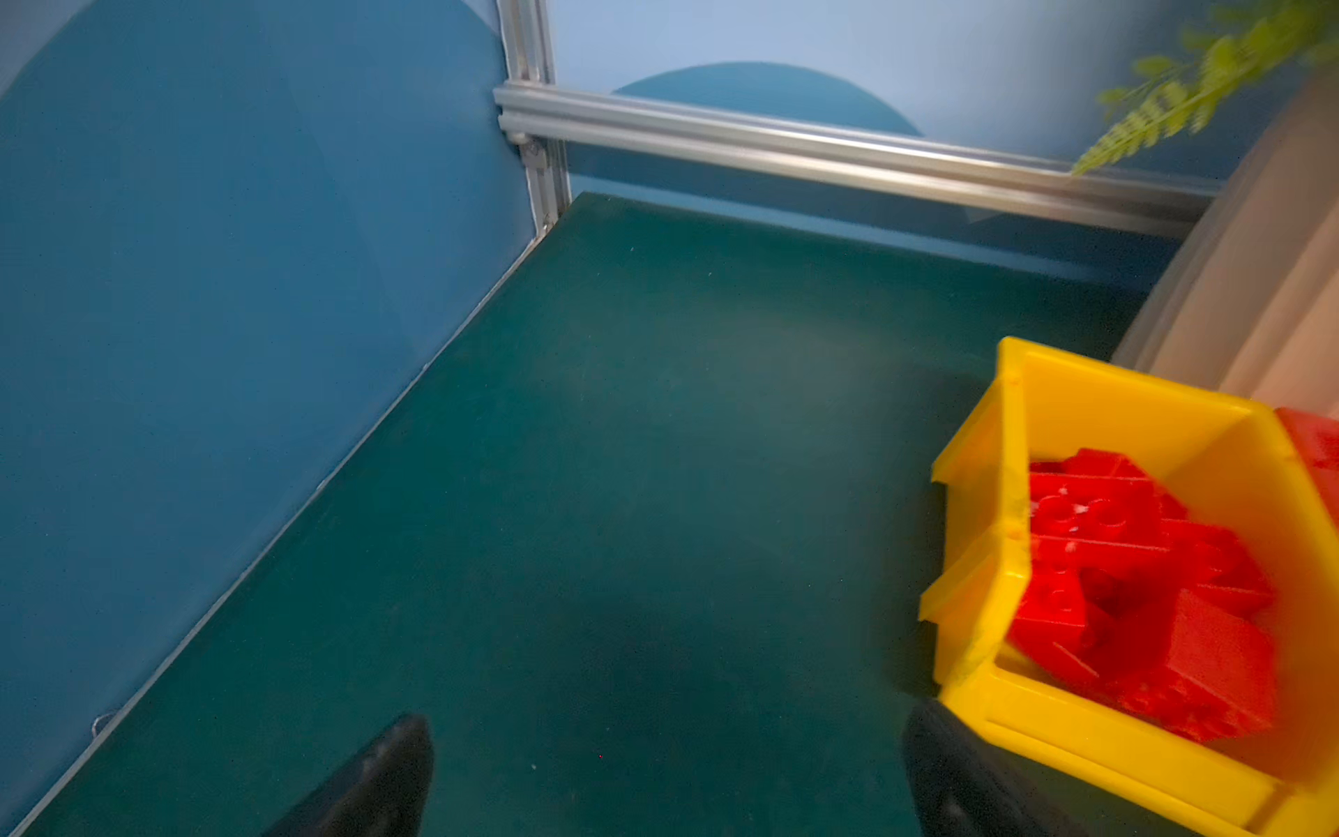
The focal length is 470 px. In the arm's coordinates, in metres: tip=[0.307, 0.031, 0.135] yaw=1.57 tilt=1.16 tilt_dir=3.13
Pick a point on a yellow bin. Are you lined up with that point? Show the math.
Yellow bin: at (1062, 402)
Going straight down, the gripper lands at: (645, 797)
Gap right in the picture ≈ 0.210 m
Gap up in the picture ≈ 0.147 m
Picture right, in the arm's axes = (cos(yaw), sin(yaw)) = (cos(1.57), sin(1.57)) = (0.001, 1.000)
Picture up, in the arm's axes = (-sin(yaw), cos(yaw)) = (-1.000, 0.001)
Move = gap right * picture right + gap up * picture up = 0.210 * (0.001, 1.000) + 0.147 * (-1.000, 0.001) = (-0.147, 0.210) m
Target = tip + move = (0.307, 0.031) + (-0.147, 0.210) = (0.160, 0.241) m
Length of the move = sqrt((-0.147)^2 + 0.210^2) = 0.256 m
Lined up (within 0.02 m)? 0.256 >= 0.02, so no
